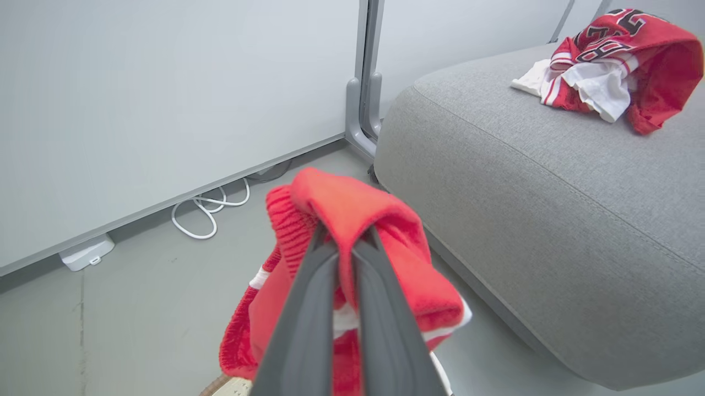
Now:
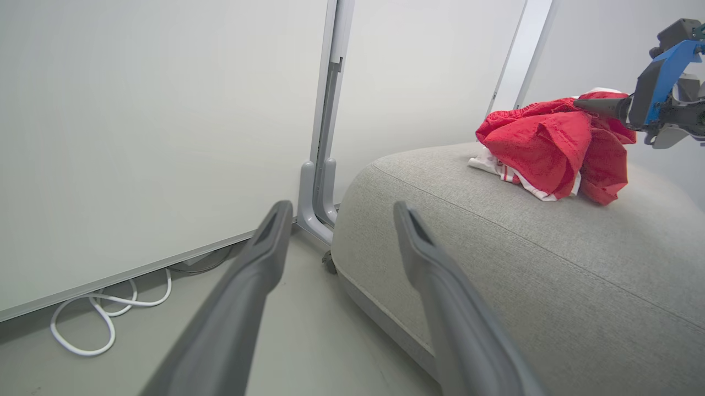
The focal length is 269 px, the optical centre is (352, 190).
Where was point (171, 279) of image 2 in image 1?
[248, 186]
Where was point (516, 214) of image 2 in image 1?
[542, 142]
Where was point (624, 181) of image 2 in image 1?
[678, 109]
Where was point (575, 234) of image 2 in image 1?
[594, 165]
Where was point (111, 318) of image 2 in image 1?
[211, 214]
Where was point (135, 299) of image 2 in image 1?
[225, 200]
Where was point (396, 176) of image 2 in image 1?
[433, 99]
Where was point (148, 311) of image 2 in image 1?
[236, 209]
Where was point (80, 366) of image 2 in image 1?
[198, 246]
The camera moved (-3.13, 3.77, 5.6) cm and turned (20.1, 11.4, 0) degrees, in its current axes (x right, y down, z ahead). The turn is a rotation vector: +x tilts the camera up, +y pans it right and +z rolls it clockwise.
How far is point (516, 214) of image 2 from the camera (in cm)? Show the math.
In image 1: (542, 142)
Lens distortion: small
With the camera's turn undone = (542, 142) rotated by (-20.1, -11.4, 0) degrees = (471, 238)
Disparity in x = 471 - 516 = -45 px
Pixels from centre = 471 - 352 = 119 px
Depth = (focal length × move right - pixels from centre × move ahead) / disparity = (269 × (-3.13) - 119 × 5.6) / (-45) = (-841.97 - 666.4) / (-45) = -1508.37 / (-45) = 33.5 cm
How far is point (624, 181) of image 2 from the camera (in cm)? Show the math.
In image 1: (678, 109)
Lens distortion: too large to triangulate
Estimated depth ≈ 36.3 cm
